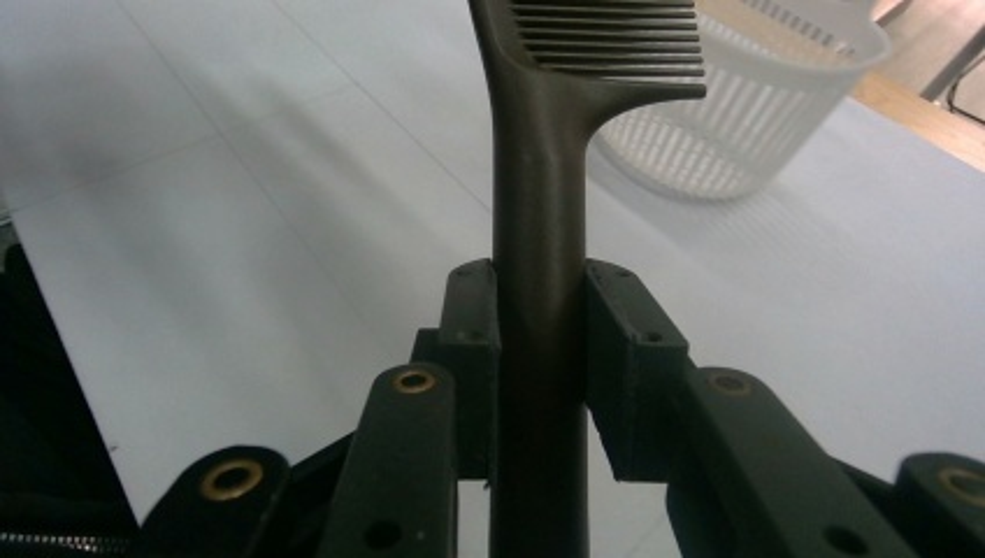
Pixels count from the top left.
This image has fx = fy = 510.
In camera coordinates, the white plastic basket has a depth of 22.4 centimeters.
